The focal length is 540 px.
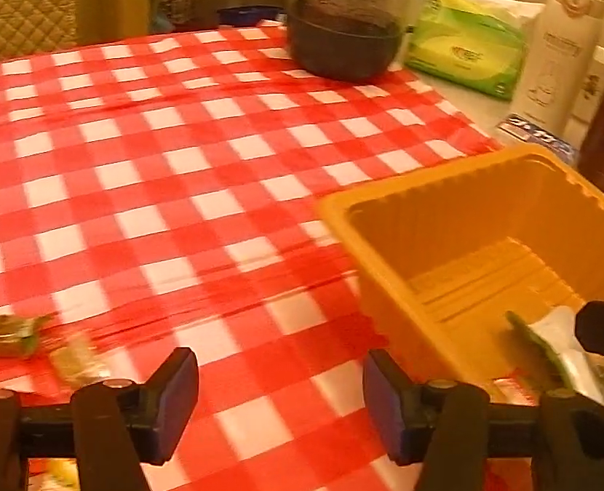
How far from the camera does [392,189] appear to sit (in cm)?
30.2

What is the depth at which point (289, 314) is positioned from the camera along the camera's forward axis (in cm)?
30.7

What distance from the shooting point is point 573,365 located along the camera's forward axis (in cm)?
27.7

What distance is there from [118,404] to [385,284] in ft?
0.553

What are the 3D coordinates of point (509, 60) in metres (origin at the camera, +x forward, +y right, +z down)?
(0.567, 0.240, -0.211)

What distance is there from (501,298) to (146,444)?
298 millimetres

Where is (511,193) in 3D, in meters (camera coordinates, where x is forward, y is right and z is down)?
(0.372, 0.151, -0.037)

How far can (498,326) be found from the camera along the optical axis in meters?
0.326

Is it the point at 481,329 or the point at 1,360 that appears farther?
the point at 481,329

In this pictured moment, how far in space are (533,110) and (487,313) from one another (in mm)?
286

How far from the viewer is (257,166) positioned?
0.411m

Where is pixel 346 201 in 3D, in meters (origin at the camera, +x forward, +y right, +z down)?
(0.285, 0.024, -0.023)

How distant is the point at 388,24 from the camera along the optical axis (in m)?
0.505

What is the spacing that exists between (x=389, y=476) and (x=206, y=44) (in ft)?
1.593

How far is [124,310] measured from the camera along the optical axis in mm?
288

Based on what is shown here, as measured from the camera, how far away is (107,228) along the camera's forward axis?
0.333 metres

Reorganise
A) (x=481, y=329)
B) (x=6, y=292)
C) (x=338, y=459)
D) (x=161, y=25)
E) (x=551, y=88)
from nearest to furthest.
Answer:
(x=338, y=459) < (x=6, y=292) < (x=481, y=329) < (x=551, y=88) < (x=161, y=25)

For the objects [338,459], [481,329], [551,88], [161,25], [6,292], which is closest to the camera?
[338,459]

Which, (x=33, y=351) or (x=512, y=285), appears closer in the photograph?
(x=33, y=351)

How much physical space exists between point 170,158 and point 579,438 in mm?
363

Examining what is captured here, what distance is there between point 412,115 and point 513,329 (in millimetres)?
258

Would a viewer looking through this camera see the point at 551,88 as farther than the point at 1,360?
Yes

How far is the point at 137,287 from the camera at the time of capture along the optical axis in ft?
0.985
